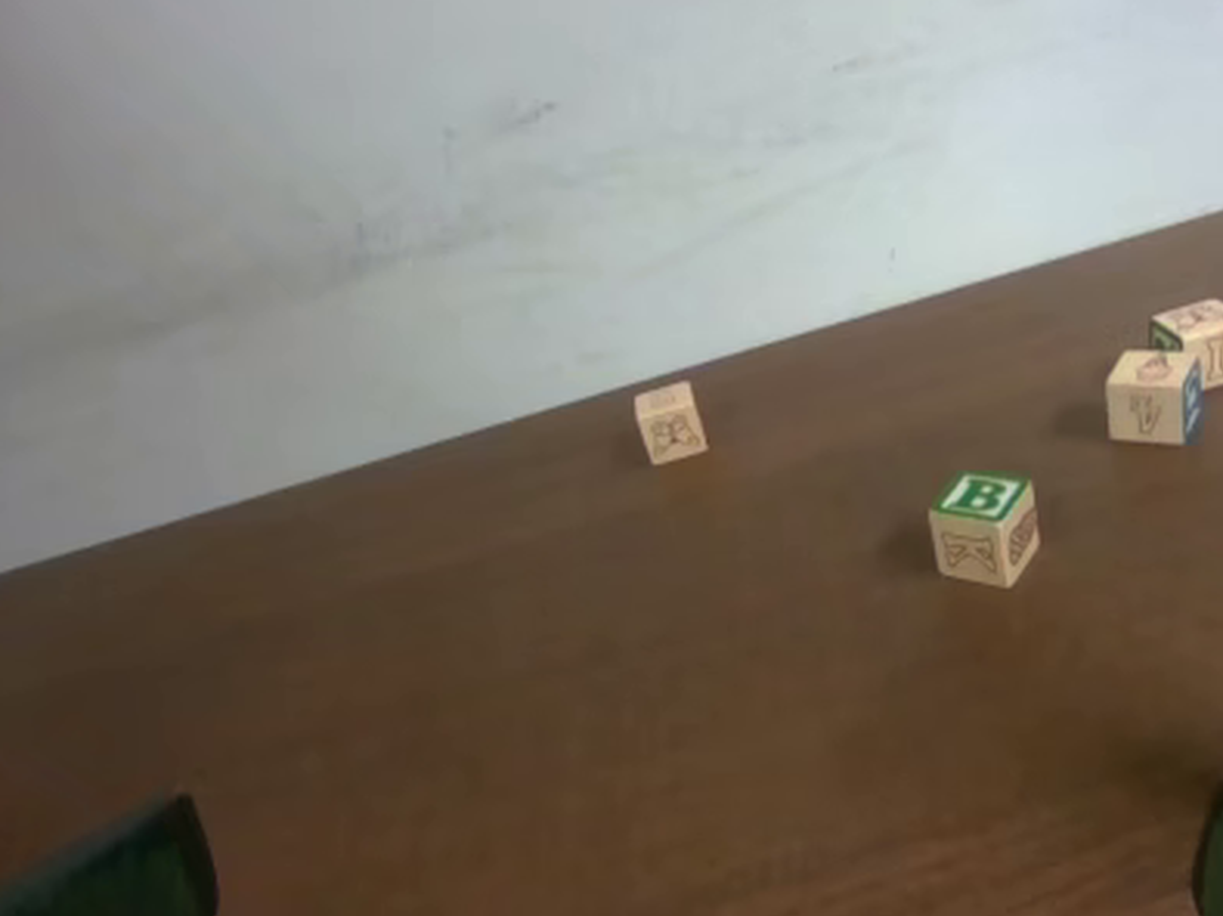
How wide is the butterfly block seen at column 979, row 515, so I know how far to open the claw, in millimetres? 41 millimeters
